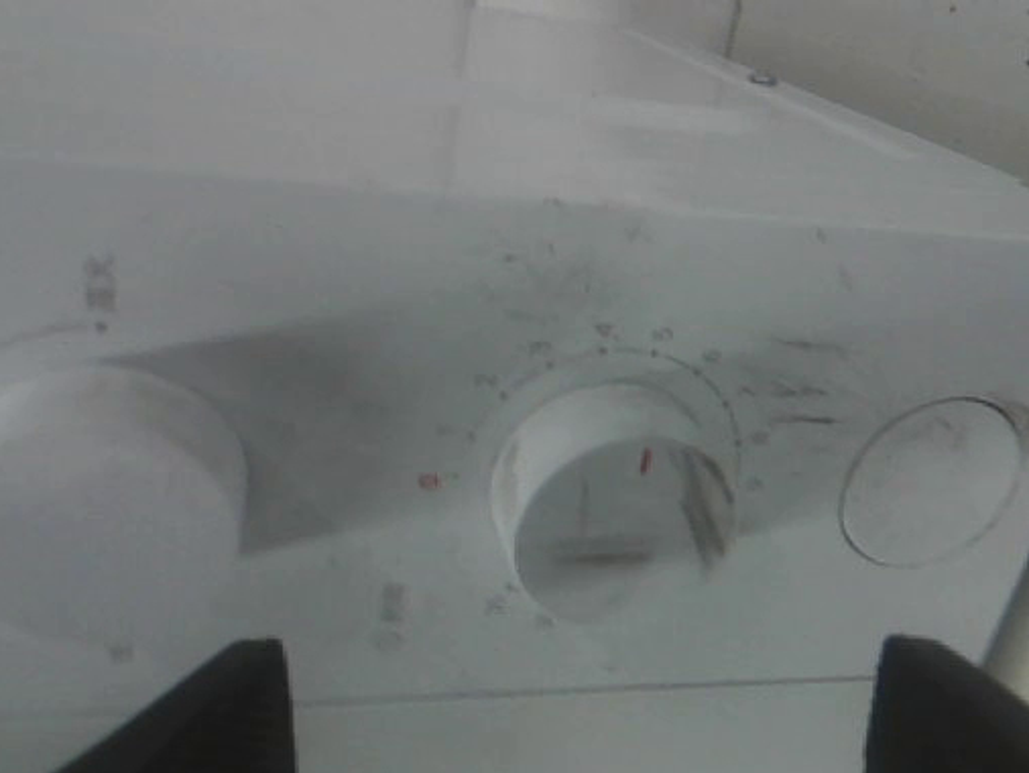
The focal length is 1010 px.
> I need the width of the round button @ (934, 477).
approx. 3.5 cm
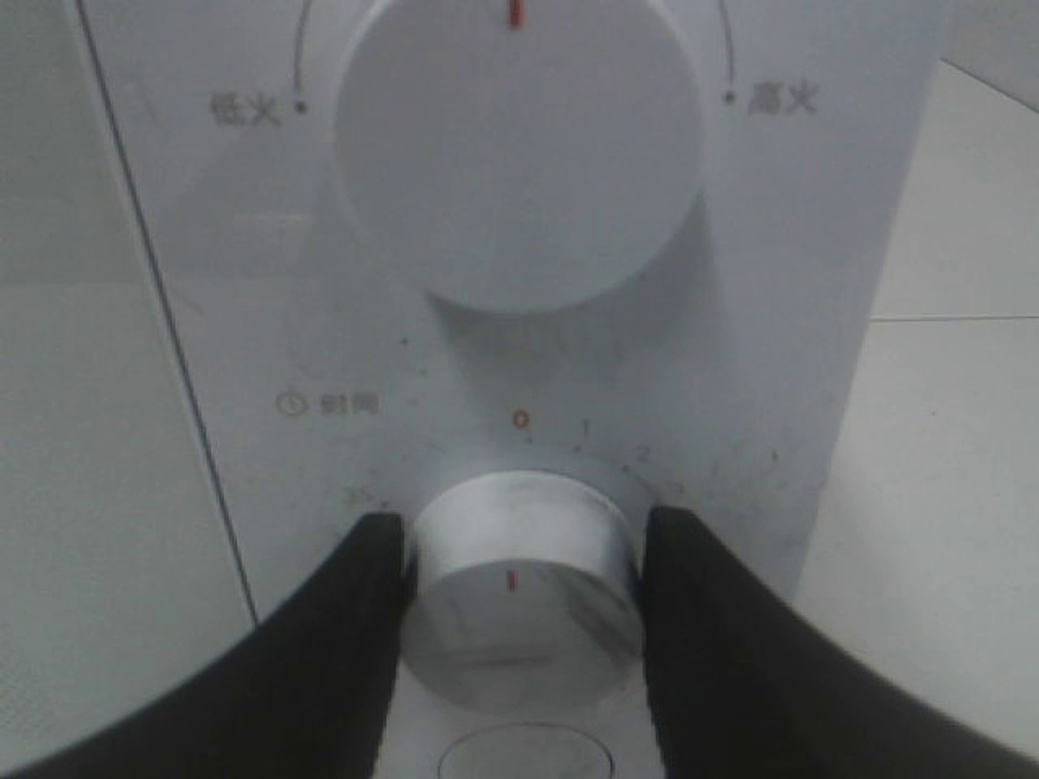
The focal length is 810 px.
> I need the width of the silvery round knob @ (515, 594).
approx. 3.1 cm
